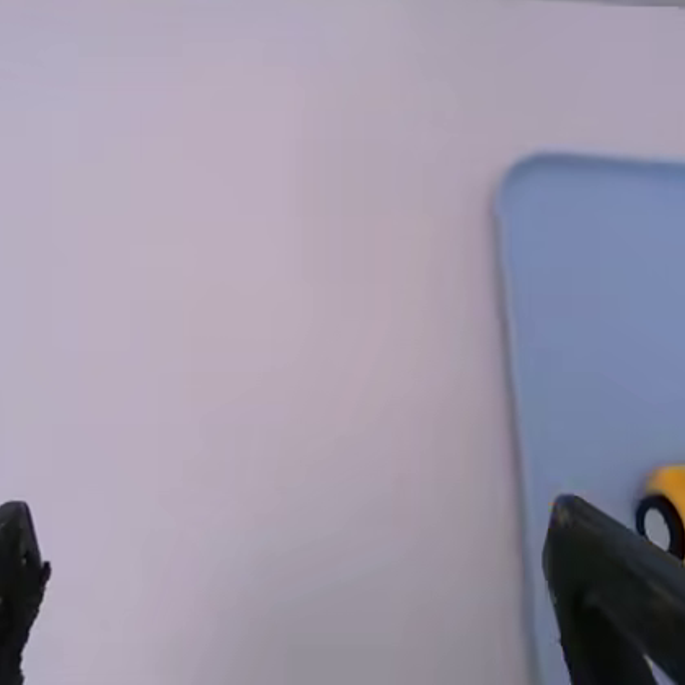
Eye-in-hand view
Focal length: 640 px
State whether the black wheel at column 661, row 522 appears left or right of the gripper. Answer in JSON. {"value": "right"}
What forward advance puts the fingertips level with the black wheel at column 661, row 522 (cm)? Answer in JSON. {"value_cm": 12.6}
